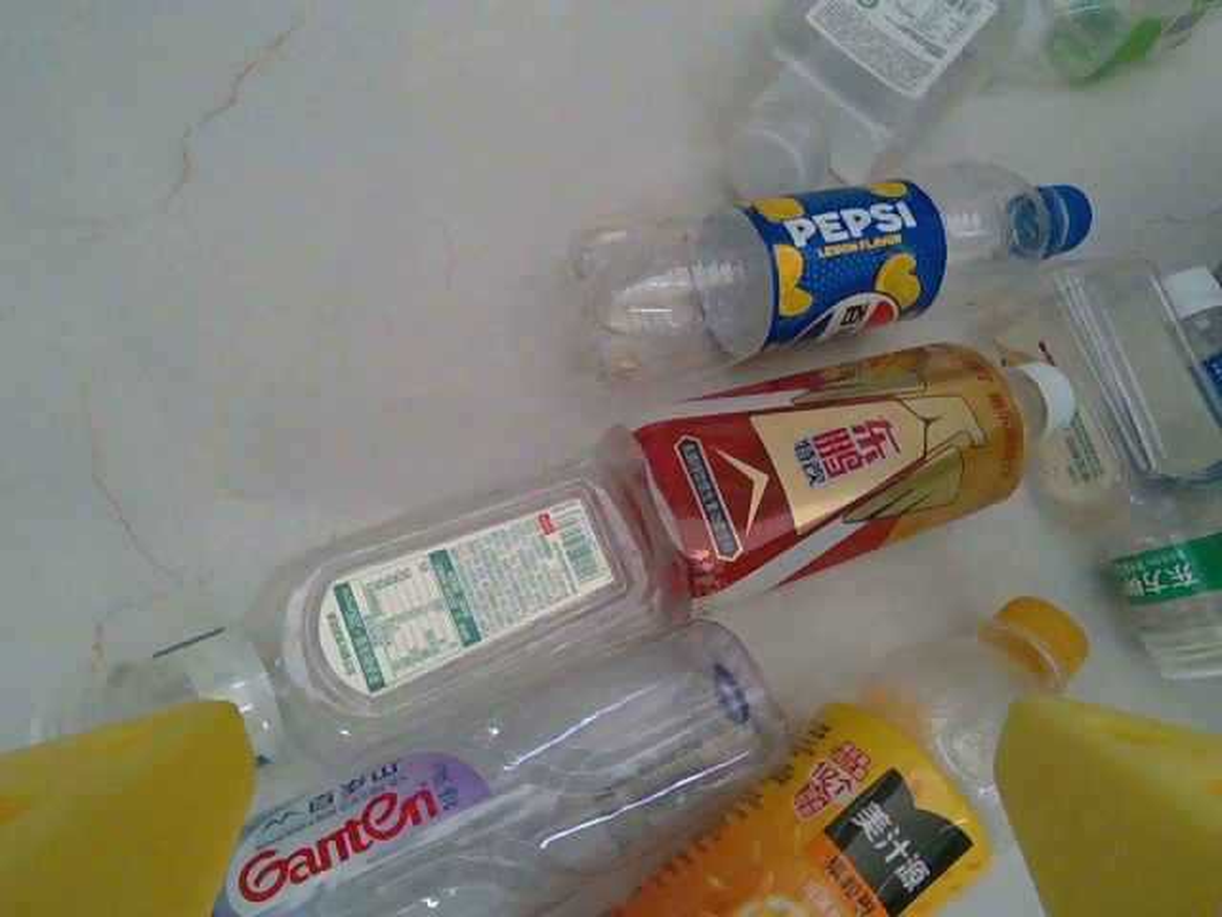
Hooking the orange juice bottle at x=881, y=820 and towing it leftward across the picture would take it which way, toward the centre or away from the centre? Toward the centre
Where should a robot be, right or left of the orange juice bottle at x=881, y=820, to push it away from the side edge of the picture it's nearest? Right
